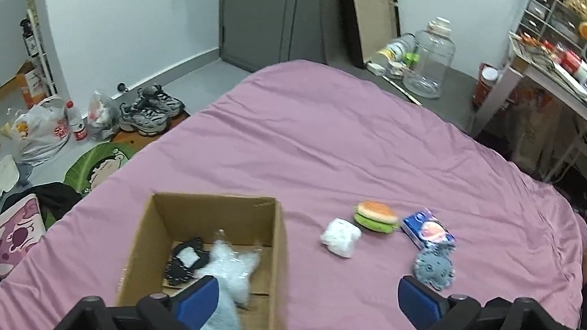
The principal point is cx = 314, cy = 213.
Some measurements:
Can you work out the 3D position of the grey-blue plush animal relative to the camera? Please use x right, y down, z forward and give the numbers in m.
0.161, 0.082, 0.367
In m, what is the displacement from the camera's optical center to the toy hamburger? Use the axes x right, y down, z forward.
0.088, 0.013, 0.399
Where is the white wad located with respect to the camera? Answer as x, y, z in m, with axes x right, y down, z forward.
0.040, 0.040, 0.387
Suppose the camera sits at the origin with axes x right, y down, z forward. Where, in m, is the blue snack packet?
0.168, 0.035, 0.410
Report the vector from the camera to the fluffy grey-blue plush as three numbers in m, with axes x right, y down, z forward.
-0.080, 0.109, 0.259
